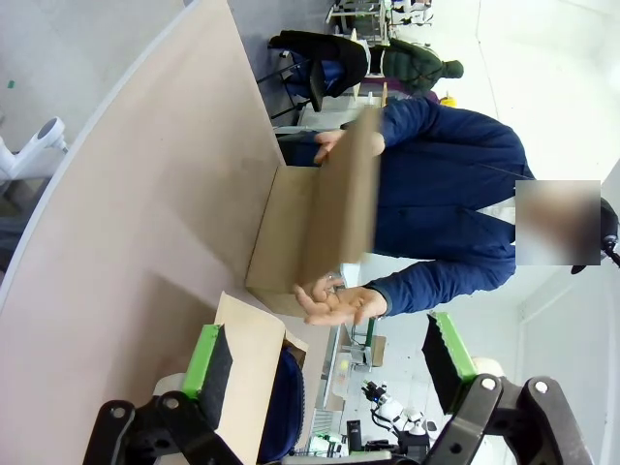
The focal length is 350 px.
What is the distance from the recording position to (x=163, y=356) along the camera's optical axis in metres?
0.364

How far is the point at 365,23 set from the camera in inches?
119.99

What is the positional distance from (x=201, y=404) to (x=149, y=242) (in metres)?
0.280

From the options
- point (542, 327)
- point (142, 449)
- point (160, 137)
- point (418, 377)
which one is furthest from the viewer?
point (418, 377)

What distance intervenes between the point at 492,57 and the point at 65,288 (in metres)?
3.965

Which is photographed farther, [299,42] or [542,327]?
[542,327]

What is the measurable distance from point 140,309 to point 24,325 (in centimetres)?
14.0

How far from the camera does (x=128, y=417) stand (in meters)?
0.080

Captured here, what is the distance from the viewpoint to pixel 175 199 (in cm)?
37.1

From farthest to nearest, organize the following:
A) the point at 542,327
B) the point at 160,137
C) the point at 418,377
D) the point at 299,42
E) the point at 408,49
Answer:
the point at 418,377 > the point at 542,327 > the point at 408,49 > the point at 299,42 > the point at 160,137

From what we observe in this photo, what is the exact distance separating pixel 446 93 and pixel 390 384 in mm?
3130

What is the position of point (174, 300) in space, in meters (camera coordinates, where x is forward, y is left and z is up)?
(0.385, 0.157, -0.074)

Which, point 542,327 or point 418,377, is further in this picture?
point 418,377

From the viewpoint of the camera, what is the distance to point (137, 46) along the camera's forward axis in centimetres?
104.4

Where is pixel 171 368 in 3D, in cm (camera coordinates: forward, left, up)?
(37.9, 16.5, -15.7)

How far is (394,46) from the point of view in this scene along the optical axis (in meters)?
2.661

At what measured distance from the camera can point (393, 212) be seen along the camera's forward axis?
0.830 m

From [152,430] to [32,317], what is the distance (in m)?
0.202

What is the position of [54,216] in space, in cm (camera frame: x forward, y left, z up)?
(21.8, 19.4, 1.6)

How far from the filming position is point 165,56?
0.312 meters

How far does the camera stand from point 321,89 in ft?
7.381

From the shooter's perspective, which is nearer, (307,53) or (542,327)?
(307,53)

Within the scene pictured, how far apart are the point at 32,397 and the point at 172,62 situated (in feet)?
1.143
